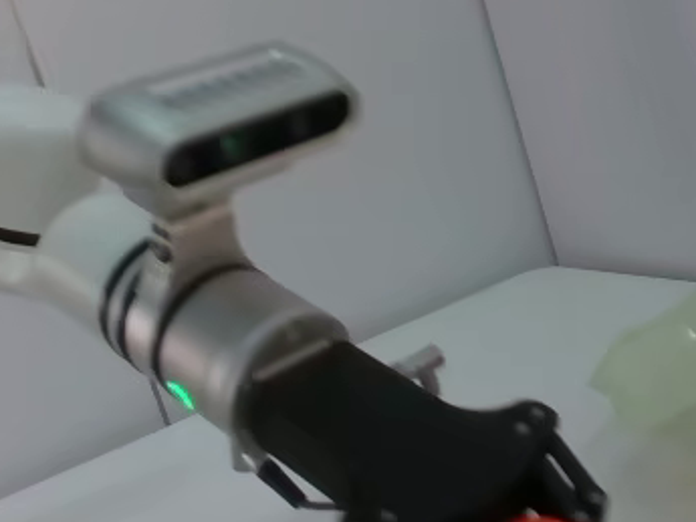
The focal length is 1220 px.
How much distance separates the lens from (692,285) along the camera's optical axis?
0.862 meters

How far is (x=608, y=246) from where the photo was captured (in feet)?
3.199

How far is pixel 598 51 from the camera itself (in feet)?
2.920

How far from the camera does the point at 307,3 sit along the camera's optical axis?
37.78 inches

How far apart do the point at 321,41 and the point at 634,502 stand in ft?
1.701

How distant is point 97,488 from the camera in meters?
0.829

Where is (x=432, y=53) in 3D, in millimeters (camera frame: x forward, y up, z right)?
(1006, 172, 70)

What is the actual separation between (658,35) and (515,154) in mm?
243

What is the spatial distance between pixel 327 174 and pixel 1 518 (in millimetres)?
355

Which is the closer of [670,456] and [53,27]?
[670,456]

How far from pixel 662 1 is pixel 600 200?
0.201 m

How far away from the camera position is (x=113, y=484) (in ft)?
2.716

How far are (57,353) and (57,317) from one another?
0.027m

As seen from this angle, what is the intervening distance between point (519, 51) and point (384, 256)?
0.663ft

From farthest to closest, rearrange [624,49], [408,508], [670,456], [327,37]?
[327,37] > [624,49] > [670,456] > [408,508]

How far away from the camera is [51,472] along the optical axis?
0.910 meters

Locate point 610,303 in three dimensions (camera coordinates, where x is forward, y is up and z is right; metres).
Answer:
(0.885, -0.031, 0.192)

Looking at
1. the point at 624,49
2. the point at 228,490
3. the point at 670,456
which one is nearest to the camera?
the point at 670,456

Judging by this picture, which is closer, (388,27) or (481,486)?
(481,486)

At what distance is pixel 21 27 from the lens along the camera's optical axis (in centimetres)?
88.1

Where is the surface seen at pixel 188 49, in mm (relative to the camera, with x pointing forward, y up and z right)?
(927, 159, -119)

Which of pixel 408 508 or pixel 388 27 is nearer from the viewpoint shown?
pixel 408 508

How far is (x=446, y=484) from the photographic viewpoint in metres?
0.366
